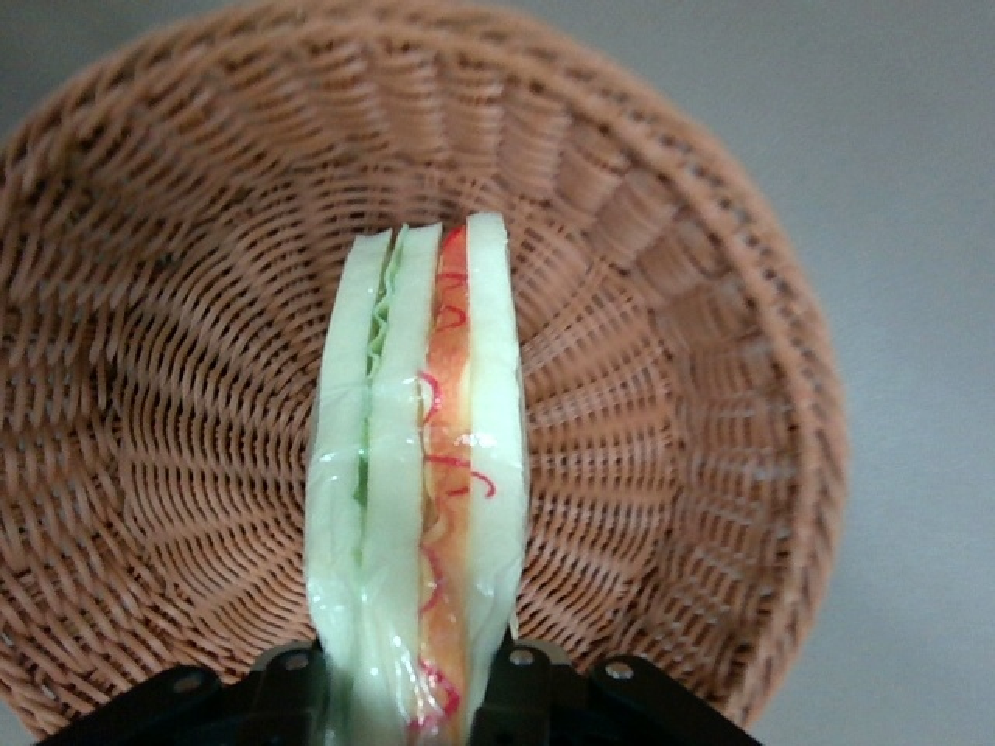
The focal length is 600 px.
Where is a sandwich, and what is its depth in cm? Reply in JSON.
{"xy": [422, 468], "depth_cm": 12.6}
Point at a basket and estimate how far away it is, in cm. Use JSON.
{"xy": [170, 389], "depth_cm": 22.4}
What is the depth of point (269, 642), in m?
0.243
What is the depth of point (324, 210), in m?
0.211
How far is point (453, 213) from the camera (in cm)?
20.9
